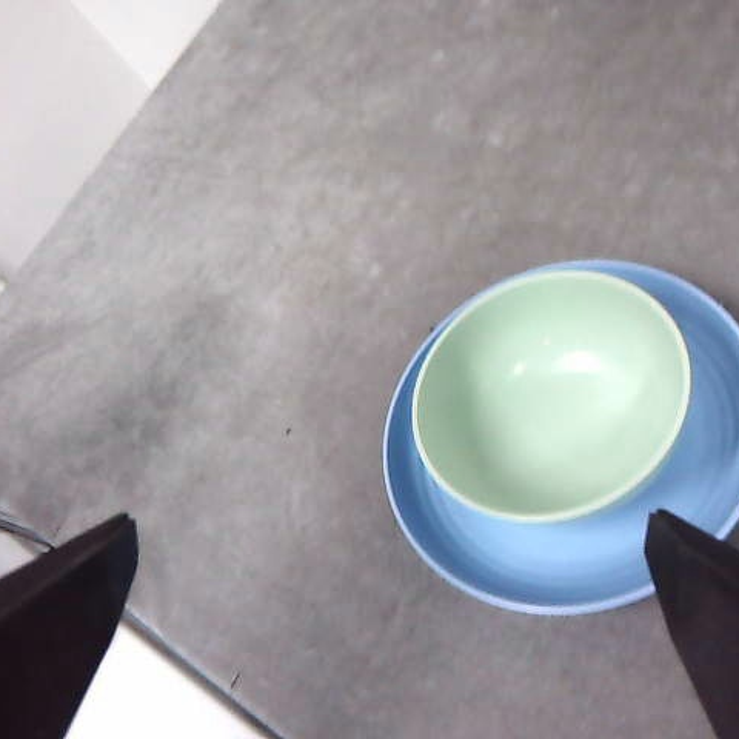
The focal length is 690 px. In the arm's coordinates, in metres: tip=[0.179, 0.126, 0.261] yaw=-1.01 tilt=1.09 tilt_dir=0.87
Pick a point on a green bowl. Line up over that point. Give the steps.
Green bowl: at (551, 399)
Going straight down, the gripper lands at: (674, 737)
Offset right in the image ≈ -0.026 m
Offset up in the image ≈ 0.172 m
Image right, in the arm's axes = (cos(yaw), sin(yaw)) = (cos(-1.01), sin(-1.01)) = (0.532, -0.847)
Image up, in the arm's axes = (-sin(yaw), cos(yaw)) = (0.847, 0.532)
Move = offset right · image right + offset up · image up = -0.026 · (0.532, -0.847) + 0.172 · (0.847, 0.532) = (0.132, 0.114) m
New position = tip + move = (0.179, 0.126) + (0.132, 0.114) = (0.311, 0.240) m
Length of the move = √(0.132² + 0.114²) = 0.174 m
Lined up before moving (within 0.02 m)? 0.174 ≥ 0.02, so no
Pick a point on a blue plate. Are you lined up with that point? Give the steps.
Blue plate: at (582, 565)
Going straight down, the gripper lands at: (674, 737)
Offset right in the image ≈ -0.025 m
Offset up in the image ≈ 0.075 m
Image right, in the arm's axes = (cos(yaw), sin(yaw)) = (cos(-1.01), sin(-1.01)) = (0.532, -0.847)
Image up, in the arm's axes = (-sin(yaw), cos(yaw)) = (0.847, 0.532)
Move = offset right · image right + offset up · image up = -0.025 · (0.532, -0.847) + 0.075 · (0.847, 0.532) = (0.050, 0.061) m
New position = tip + move = (0.179, 0.126) + (0.050, 0.061) = (0.229, 0.187) m
Length of the move = √(0.050² + 0.061²) = 0.079 m
Lined up (within 0.02 m)? 0.079 ≥ 0.02, so no
